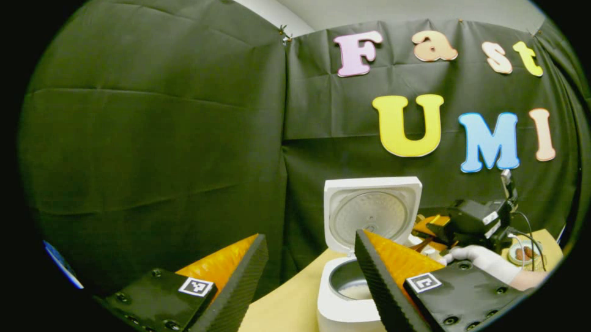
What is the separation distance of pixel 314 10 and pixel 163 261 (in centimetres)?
338.3

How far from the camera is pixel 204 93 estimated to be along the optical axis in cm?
68.9

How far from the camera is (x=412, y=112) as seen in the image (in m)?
0.798

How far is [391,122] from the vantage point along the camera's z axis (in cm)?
85.0

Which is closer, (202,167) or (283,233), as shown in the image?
(202,167)

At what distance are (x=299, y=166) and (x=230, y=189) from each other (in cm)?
42.8

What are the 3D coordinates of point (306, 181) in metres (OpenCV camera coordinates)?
(0.063, 0.099, 1.100)

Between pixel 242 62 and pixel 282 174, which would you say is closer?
pixel 242 62

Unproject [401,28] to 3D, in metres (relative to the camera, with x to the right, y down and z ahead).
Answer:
(0.625, -0.920, 0.756)

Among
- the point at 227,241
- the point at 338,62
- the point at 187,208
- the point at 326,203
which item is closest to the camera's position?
the point at 326,203

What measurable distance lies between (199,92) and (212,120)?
0.147 meters

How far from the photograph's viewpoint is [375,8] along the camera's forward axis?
162.9 centimetres

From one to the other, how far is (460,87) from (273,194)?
1223 mm

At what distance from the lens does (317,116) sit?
105.1cm

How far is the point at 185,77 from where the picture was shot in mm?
598

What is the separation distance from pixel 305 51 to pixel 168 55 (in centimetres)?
89.7

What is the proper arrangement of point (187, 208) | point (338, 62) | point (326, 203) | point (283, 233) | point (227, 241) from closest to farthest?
point (326, 203) < point (187, 208) < point (227, 241) < point (338, 62) < point (283, 233)

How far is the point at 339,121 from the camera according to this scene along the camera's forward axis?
3.253 ft

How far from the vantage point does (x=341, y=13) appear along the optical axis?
1.936 meters

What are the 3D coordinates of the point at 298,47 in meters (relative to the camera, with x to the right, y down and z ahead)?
(0.007, -0.911, 1.109)

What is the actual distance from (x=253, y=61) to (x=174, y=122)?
603mm

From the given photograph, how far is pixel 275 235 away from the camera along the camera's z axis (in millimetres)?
1097

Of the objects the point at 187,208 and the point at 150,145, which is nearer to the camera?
the point at 150,145
